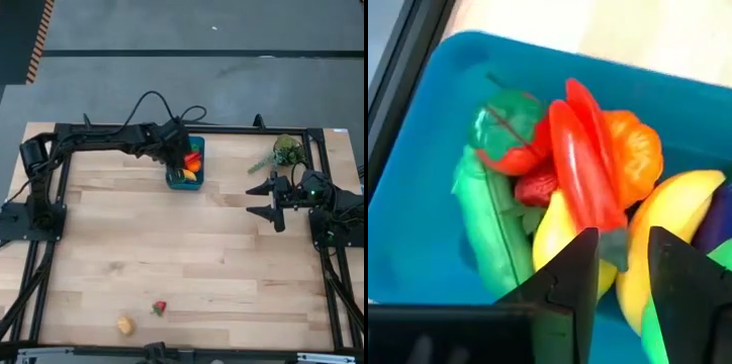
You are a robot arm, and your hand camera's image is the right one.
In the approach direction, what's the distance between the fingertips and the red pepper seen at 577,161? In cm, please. 3.3cm.
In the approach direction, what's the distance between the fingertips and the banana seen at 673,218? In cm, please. 3.5cm.
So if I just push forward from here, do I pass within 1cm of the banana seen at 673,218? No.
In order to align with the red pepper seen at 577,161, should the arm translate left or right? Left.
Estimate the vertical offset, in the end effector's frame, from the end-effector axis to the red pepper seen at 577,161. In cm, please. Up by 1.9cm.
